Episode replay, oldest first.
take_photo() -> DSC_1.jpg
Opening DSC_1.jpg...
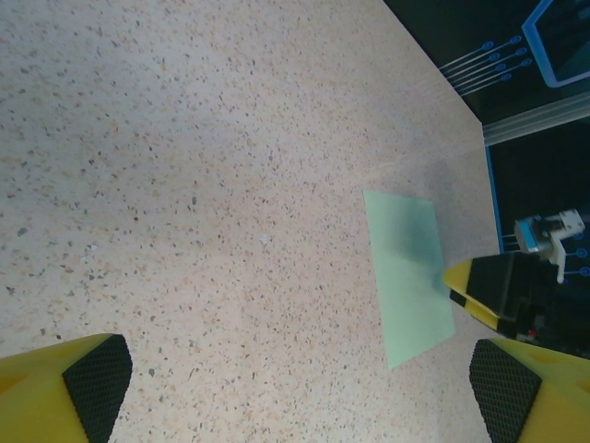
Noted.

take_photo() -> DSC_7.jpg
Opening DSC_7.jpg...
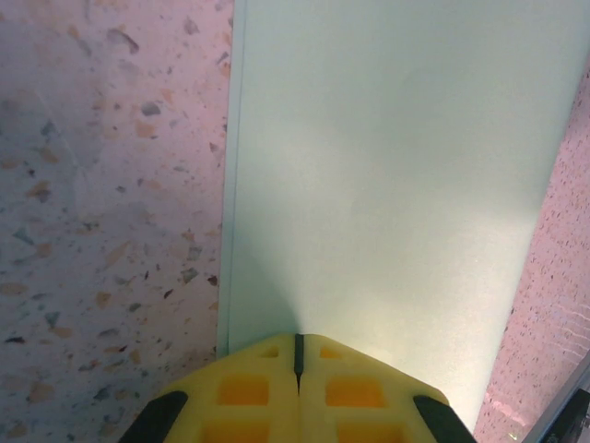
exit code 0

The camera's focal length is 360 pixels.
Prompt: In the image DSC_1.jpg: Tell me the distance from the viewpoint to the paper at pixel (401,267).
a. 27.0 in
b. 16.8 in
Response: b

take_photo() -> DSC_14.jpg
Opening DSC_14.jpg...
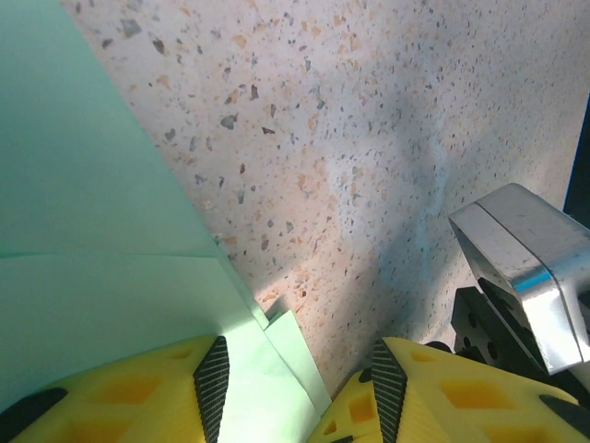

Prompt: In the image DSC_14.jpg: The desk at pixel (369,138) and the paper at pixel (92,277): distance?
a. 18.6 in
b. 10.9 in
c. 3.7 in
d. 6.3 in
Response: c

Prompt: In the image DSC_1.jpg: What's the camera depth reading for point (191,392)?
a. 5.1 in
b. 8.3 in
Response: b

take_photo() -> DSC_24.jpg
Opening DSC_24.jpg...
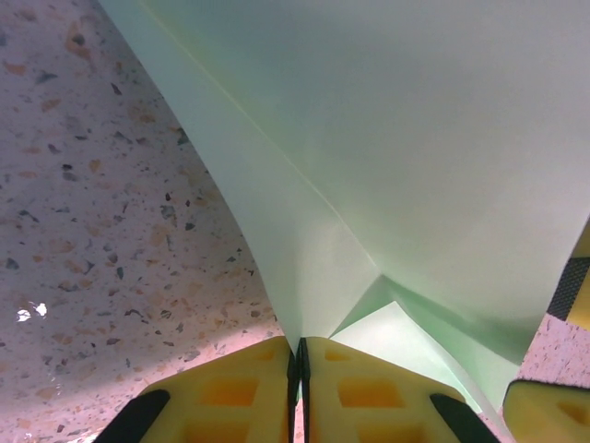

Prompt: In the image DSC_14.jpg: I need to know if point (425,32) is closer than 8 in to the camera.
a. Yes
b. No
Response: a

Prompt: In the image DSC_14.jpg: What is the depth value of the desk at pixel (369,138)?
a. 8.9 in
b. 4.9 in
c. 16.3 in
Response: b

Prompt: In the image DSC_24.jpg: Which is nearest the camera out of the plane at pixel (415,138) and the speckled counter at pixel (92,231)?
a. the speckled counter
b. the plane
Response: a

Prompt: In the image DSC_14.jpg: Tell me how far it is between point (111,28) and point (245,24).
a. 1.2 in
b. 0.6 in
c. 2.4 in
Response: a

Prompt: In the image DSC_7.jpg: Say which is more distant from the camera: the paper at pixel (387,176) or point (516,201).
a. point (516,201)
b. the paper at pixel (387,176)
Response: a

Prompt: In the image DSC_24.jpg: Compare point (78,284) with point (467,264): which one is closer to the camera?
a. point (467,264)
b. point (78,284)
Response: b

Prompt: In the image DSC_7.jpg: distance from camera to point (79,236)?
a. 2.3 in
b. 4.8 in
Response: a

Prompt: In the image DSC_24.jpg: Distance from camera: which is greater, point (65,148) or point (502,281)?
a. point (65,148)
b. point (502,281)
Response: b

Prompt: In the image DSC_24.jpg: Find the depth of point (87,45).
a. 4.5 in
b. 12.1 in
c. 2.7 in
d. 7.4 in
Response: c

